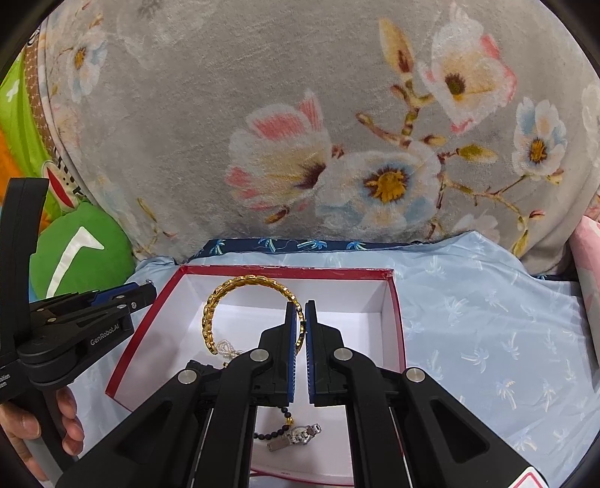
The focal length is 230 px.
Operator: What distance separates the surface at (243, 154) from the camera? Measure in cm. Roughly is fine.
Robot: approximately 32 centimetres
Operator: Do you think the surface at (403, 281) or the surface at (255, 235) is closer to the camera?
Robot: the surface at (403, 281)
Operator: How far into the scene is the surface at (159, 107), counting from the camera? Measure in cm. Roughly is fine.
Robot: approximately 26 centimetres
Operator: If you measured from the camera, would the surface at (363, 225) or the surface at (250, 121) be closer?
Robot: the surface at (250, 121)
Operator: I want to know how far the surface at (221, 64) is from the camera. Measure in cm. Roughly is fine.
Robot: approximately 22 centimetres
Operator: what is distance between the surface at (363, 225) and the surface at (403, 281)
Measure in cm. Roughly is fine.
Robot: approximately 12 centimetres
